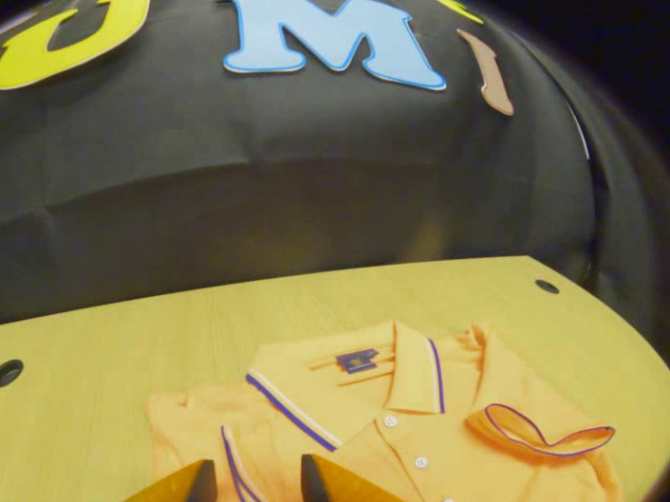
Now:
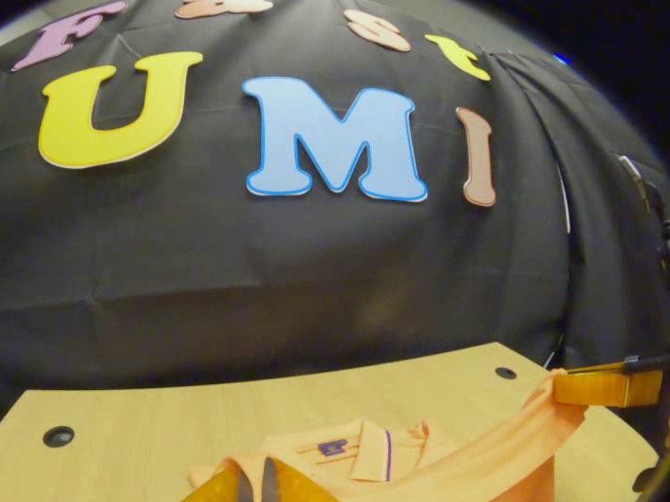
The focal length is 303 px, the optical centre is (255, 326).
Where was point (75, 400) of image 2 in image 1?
[29, 330]
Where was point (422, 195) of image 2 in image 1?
[441, 85]
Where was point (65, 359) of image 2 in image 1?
[25, 285]
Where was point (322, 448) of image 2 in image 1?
[342, 362]
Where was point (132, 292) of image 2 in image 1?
[91, 189]
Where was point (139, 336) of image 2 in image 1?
[103, 241]
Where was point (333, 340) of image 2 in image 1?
[346, 235]
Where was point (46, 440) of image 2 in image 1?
out of view
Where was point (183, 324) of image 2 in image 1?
[154, 219]
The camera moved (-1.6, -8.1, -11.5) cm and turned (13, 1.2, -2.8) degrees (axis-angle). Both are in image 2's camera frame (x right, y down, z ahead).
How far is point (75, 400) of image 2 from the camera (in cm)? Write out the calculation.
Same point in image 1: (29, 330)
Lens distortion: too large to triangulate
Depth ≈ 46.6 cm
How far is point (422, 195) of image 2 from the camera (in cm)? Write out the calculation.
Same point in image 1: (441, 85)
Lens distortion: too large to triangulate
Depth ≈ 48.2 cm
